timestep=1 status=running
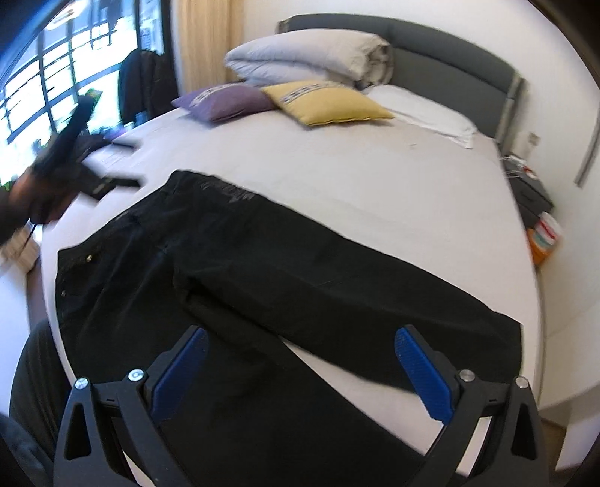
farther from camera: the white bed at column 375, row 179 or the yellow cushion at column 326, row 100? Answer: the yellow cushion
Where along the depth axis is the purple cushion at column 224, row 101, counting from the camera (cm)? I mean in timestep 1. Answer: approximately 67.1 centimeters
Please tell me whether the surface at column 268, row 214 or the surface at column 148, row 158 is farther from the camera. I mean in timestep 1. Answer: the surface at column 148, row 158
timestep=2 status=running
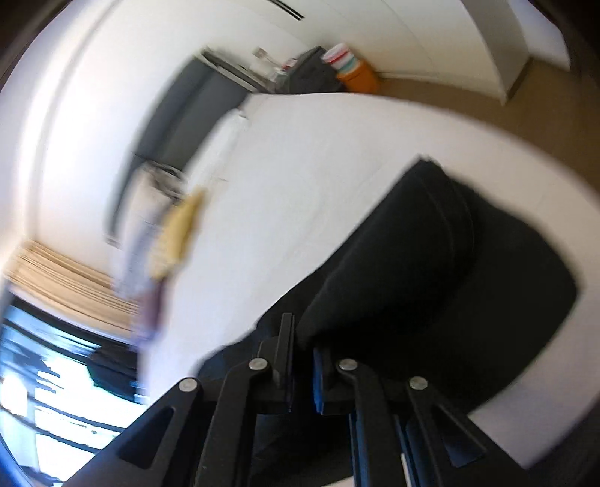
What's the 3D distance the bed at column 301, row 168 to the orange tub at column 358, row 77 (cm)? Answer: approximately 119.7 centimeters
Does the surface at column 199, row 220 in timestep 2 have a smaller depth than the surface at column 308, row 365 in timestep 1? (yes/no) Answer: no
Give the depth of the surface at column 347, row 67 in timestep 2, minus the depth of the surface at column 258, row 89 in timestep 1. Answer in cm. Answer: 28.0 centimeters
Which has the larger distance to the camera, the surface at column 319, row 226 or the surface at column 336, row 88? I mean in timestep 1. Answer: the surface at column 336, row 88
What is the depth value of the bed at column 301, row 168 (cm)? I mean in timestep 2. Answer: approximately 36.8 centimeters
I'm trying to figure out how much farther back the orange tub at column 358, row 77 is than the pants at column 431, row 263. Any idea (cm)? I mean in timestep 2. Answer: approximately 90.8 centimeters
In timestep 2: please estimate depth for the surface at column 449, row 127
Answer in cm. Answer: approximately 16.6 centimeters
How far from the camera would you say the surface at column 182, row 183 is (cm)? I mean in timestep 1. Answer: approximately 41.7 centimeters
